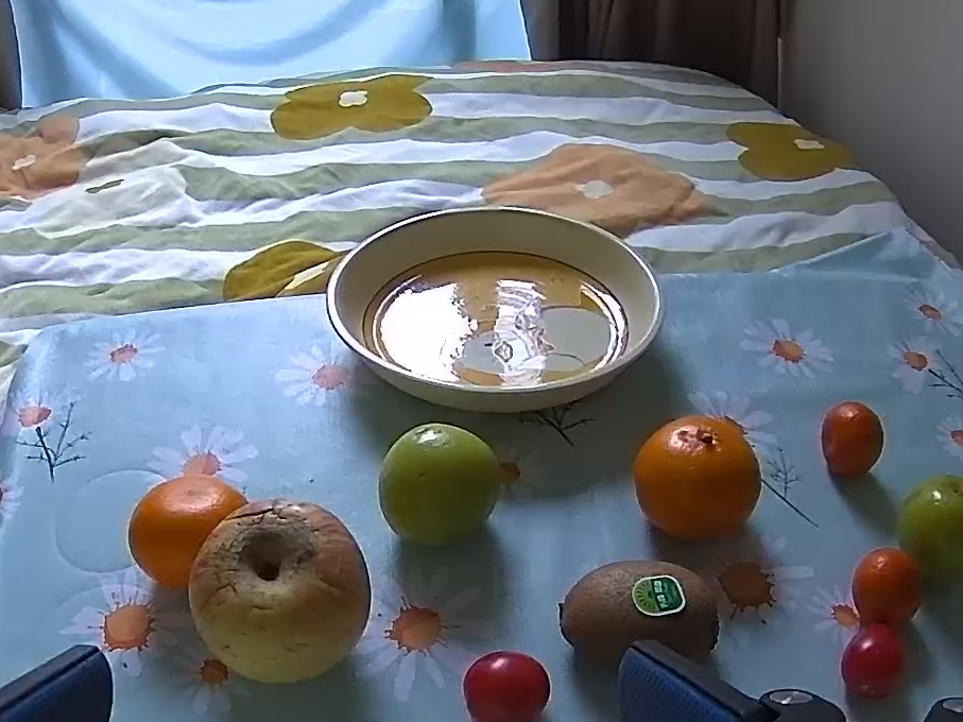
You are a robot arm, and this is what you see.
1. Can you tell me if the blemished yellow apple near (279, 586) is narrow enough for a gripper that opens to 100 millimeters? (Y/N)
Y.
2. If someone dragged the kiwi to the bowl near (485, 327), would that drag bring the object closer to the camera or farther from it?
Farther.
3. Imagine the robot picked up the blemished yellow apple and placed it at the bowl near (485, 327). Would it have moved the object closer to the camera or farther from the camera?
Farther.
4. Compared to the orange near (698, 470), does the bowl near (485, 327) lie to the left or the right in this wrist-camera image?
Left.
5. For reaching the kiwi, does the bowl near (485, 327) go up or down in the picture?
Down.
6. The location of the orange near (698, 470): how do I move the blemished yellow apple near (279, 586) there, using the camera's left/right, up/down and forward/back? Give it in millimeters.
177 millimeters to the right, 42 millimeters up and 39 millimeters forward.
